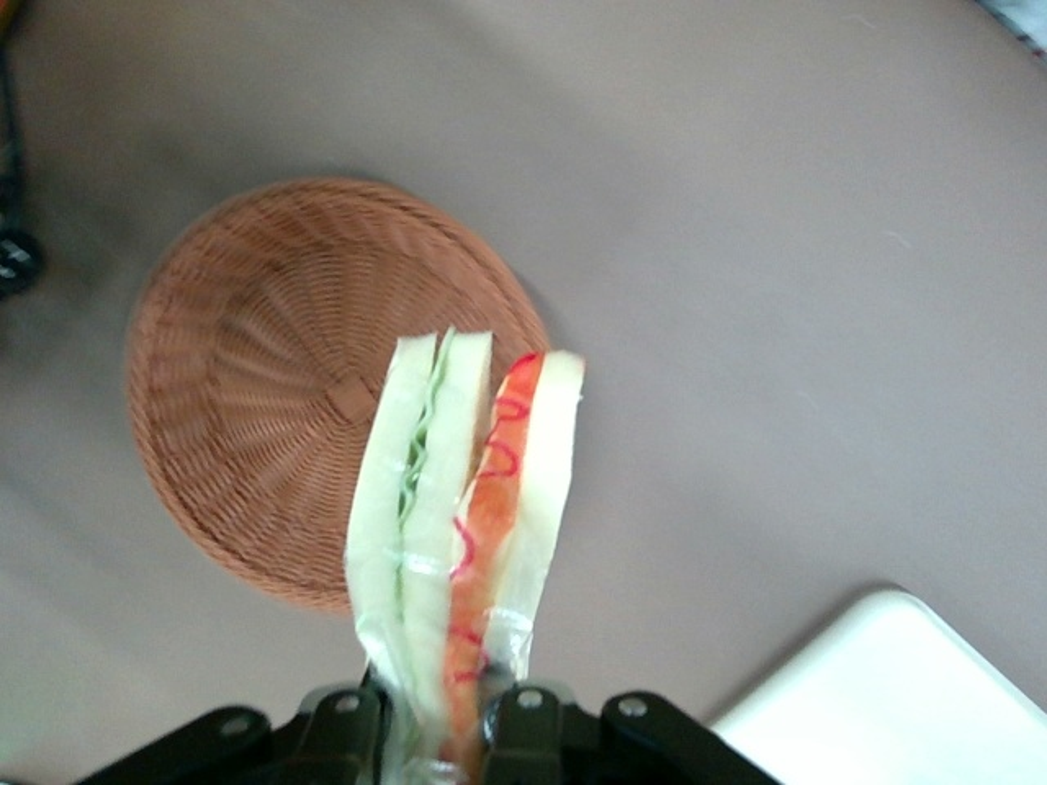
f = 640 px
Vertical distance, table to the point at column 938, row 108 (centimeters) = 0.0
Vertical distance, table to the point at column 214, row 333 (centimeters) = 1.7
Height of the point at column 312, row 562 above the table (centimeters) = 3.5
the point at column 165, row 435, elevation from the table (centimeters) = 4.1
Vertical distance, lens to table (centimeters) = 44.9
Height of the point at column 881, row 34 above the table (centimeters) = 0.0
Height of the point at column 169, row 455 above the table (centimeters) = 4.3
